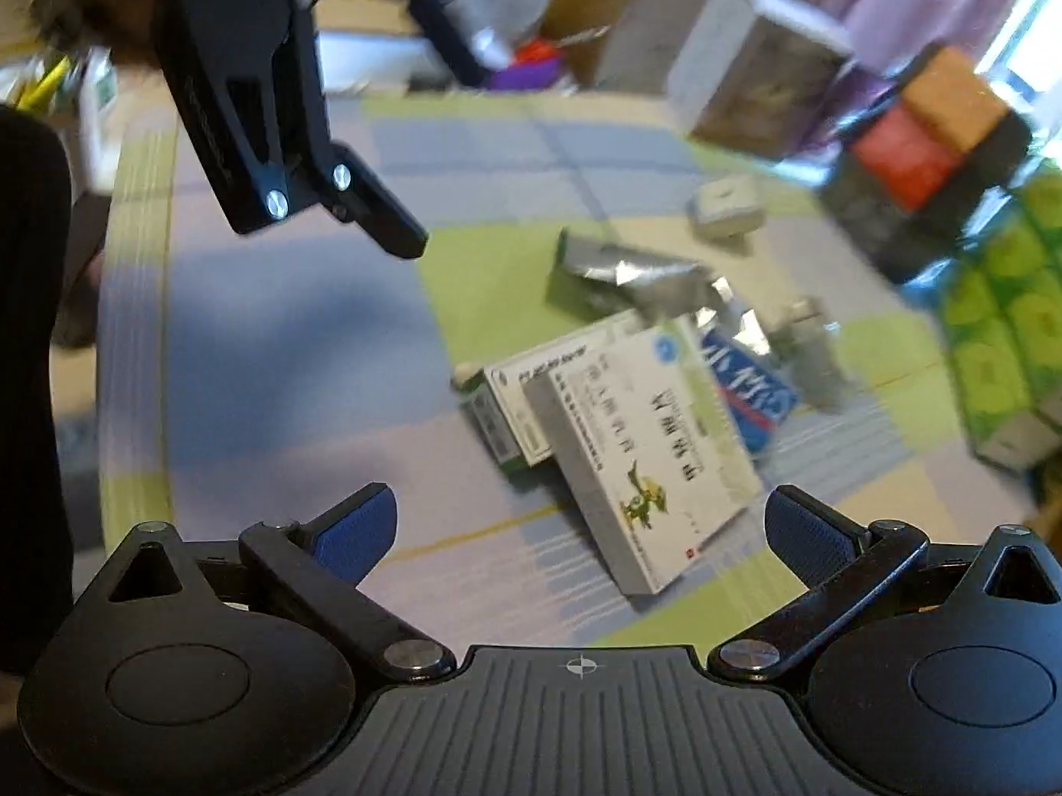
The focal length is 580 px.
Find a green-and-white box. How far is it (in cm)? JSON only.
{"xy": [643, 438], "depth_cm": 27.9}
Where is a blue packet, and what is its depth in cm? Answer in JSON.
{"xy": [758, 397], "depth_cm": 34.9}
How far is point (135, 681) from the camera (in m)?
0.041
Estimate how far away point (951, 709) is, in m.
0.041
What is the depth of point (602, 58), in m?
1.170
